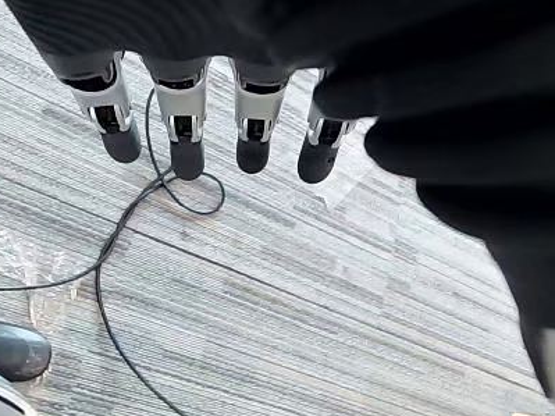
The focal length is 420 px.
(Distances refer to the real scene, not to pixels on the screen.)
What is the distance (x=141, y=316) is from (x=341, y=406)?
0.38m

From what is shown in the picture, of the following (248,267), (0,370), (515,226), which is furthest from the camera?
(248,267)

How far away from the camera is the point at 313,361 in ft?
2.35

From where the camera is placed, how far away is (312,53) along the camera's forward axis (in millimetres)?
72

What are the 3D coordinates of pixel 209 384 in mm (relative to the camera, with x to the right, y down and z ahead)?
(-103, 265, 634)

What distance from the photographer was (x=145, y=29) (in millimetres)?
85

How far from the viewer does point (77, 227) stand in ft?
1.91

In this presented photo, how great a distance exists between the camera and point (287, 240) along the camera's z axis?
72.0 centimetres

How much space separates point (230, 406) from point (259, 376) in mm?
62

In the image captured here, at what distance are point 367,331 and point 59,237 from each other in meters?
0.53

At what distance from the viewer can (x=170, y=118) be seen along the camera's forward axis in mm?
162

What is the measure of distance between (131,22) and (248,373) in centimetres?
65.2

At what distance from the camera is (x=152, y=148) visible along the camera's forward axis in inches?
25.28

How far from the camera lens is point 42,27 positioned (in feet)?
0.28

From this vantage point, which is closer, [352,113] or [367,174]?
[352,113]

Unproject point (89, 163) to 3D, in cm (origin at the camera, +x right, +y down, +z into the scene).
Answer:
(-27.2, -6.4, 59.9)

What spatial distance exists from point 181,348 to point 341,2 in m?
0.63

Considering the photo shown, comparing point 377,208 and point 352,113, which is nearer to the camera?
point 352,113

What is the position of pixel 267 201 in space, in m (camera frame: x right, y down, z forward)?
(-0.018, -0.012, 0.712)

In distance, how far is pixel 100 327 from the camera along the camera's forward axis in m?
0.58

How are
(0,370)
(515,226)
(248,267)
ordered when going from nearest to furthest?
(515,226) < (0,370) < (248,267)

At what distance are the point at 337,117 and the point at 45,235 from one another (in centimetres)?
58.7

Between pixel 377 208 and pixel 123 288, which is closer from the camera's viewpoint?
pixel 123 288
